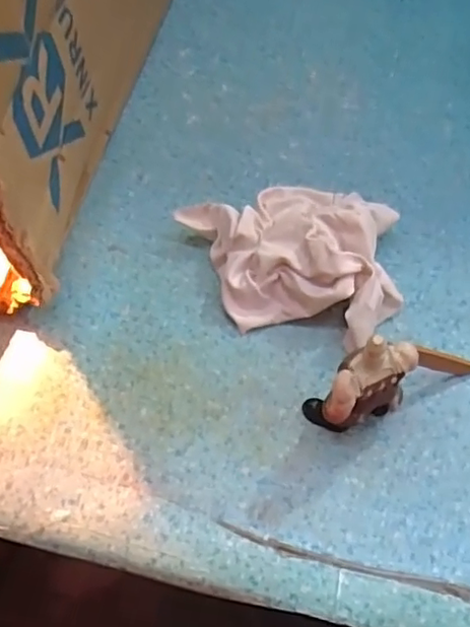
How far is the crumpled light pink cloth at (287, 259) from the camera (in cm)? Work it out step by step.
Endpoints: (173, 214), (378, 239)
Real size ≈ 9.0 cm
Size in the image = √((378 - 173)² + (239 - 214)²) = 207 px
Focal length ≈ 620 px
Distance from the camera = focal length × real size / size in the image = 620 × 9.0 / 207 = 27.0 cm
